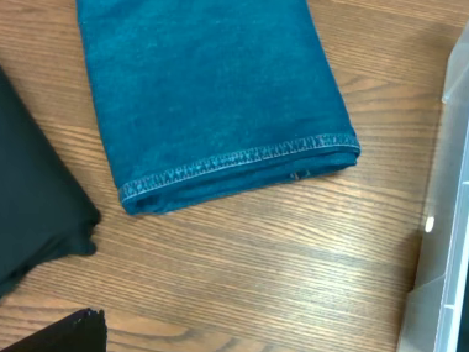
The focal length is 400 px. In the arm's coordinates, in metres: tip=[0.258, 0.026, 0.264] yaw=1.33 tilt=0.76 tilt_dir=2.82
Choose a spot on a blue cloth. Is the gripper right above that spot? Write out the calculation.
Blue cloth: at (222, 111)
Spot straight below the gripper: (272, 319)
Offset right in the image: about -0.048 m
Offset up in the image: about 0.170 m
Image right, in the arm's axes = (cos(yaw), sin(yaw)) = (cos(1.33), sin(1.33)) = (0.238, 0.971)
Image up, in the arm's axes = (-sin(yaw), cos(yaw)) = (-0.971, 0.238)
Move = offset right * image right + offset up * image up = -0.048 * (0.238, 0.971) + 0.170 * (-0.971, 0.238) = (-0.176, -0.006) m
Goal = tip + move = (0.258, 0.026) + (-0.176, -0.006) = (0.082, 0.020) m
Length of the move = sqrt((-0.176)^2 + (-0.006)^2) = 0.176 m
Lined up (within 0.02 m)? 0.176 >= 0.02, so no
